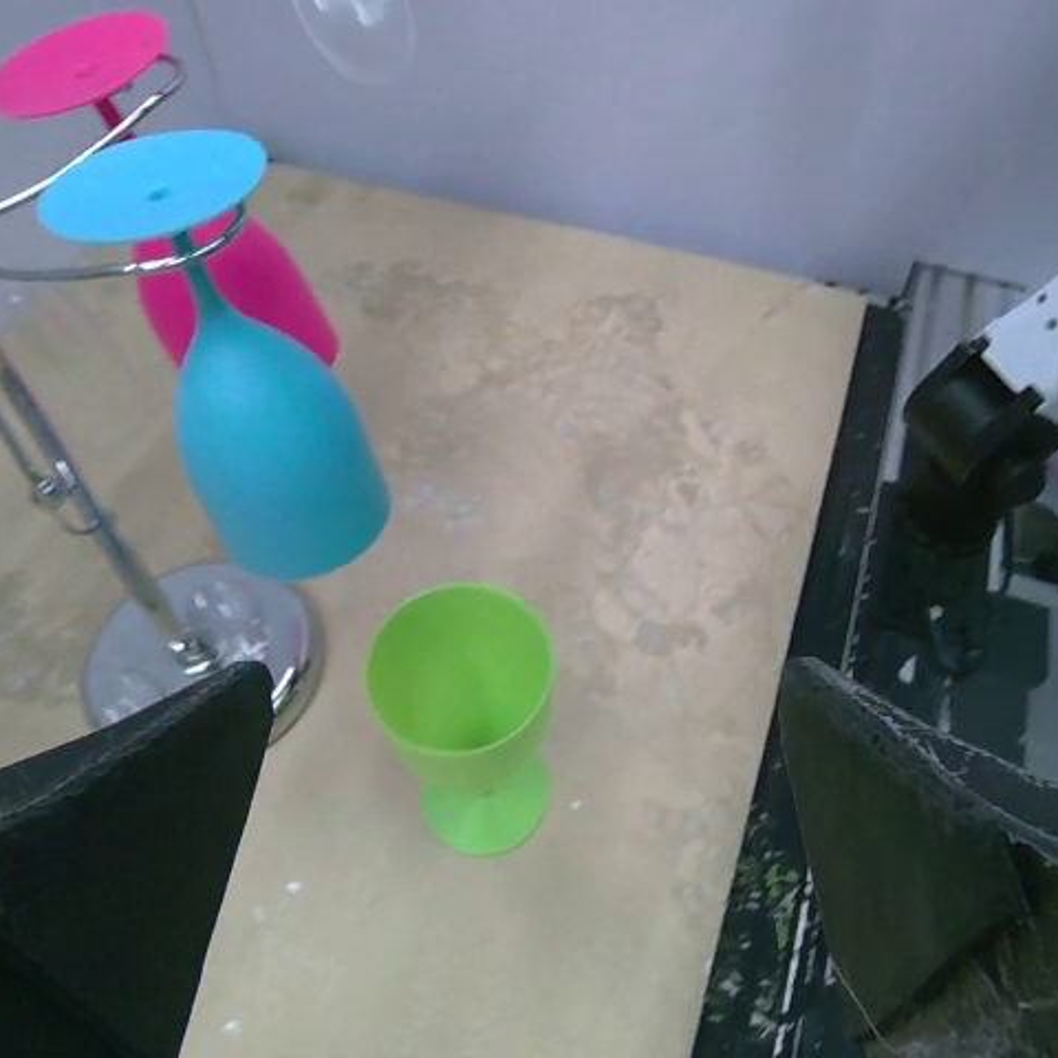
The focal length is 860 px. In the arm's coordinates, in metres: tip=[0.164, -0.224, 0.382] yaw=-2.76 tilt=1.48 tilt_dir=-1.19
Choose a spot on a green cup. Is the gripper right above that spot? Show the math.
Green cup: pixel (459, 673)
Going straight down, the gripper lands at: (563, 1016)
Gap right in the image ≈ -0.049 m
Gap up in the image ≈ 0.137 m
Image right, in the arm's axes = (cos(yaw), sin(yaw)) = (cos(-2.76), sin(-2.76)) = (-0.928, -0.372)
Image up, in the arm's axes = (-sin(yaw), cos(yaw)) = (0.372, -0.928)
Move = gap right * image right + gap up * image up = -0.049 * (-0.928, -0.372) + 0.137 * (0.372, -0.928) = (0.096, -0.109) m
Goal = tip + move = (0.164, -0.224) + (0.096, -0.109) = (0.260, -0.333) m
Length of the move = sqrt(0.096^2 + (-0.109)^2) = 0.145 m
Lined up (within 0.02 m)? 0.145 >= 0.02, so no
